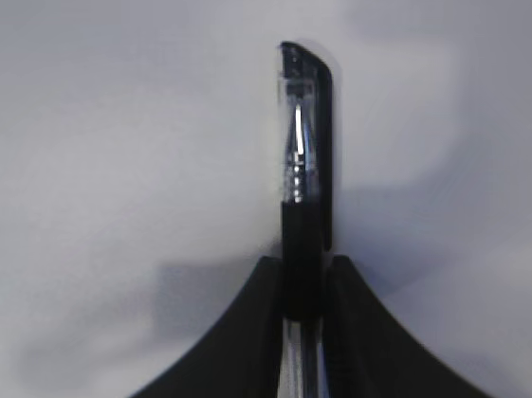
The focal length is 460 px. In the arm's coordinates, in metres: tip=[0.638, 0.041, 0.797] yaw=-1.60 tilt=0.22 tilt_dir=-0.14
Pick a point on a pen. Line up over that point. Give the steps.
Pen: at (305, 192)
Where the gripper would land: (300, 271)
Offset right in the image ≈ 0.001 m
Offset up in the image ≈ 0.022 m
Image right, in the arm's axes = (cos(yaw), sin(yaw)) = (cos(-1.60), sin(-1.60)) = (-0.029, -1.000)
Image up, in the arm's axes = (-sin(yaw), cos(yaw)) = (1.000, -0.029)
Move = offset right × image right + offset up × image up = 0.001 × (-0.029, -1.000) + 0.022 × (1.000, -0.029) = (0.022, -0.002) m
Target = tip + move = (0.638, 0.041) + (0.022, -0.002) = (0.660, 0.039) m
Distance to move = √(0.022² + (-0.002)²) = 0.022 m
Already lined up (within 0.02 m)? 0.022 ≥ 0.02, so no
